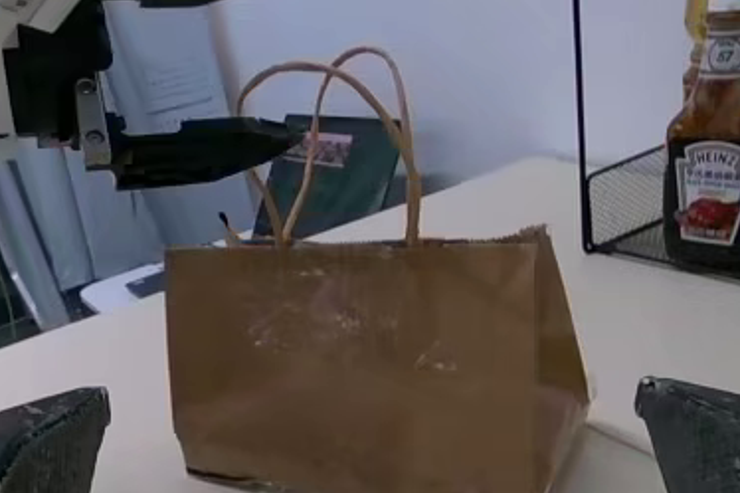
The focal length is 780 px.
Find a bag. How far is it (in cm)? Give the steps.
Location: (361, 367)
Opposite edges: (204, 247), (569, 318)
Apparent size = √((569 − 204)² + (318 − 247)²) = 372 px
Physical size ≈ 17.5 cm
Distance = focal length × physical size / apparent size = 780 × 17.5 / 372 = 36.7 cm
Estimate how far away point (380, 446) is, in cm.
37.1
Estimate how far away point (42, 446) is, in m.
0.08
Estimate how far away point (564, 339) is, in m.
0.34
